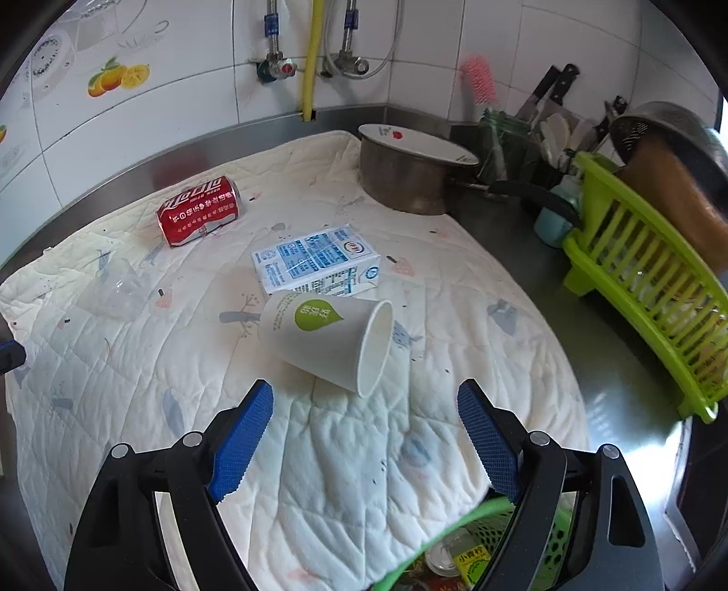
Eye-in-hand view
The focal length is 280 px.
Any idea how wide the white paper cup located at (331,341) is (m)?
It's about 0.056 m across.
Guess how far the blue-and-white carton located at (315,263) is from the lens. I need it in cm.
About 24.0 cm from the camera.
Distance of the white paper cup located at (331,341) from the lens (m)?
About 0.167 m.
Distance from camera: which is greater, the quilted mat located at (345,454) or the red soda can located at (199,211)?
The red soda can is more distant.
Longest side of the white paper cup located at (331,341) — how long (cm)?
Approximately 10.2 cm.
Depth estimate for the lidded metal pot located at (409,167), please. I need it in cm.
Approximately 32.6 cm.
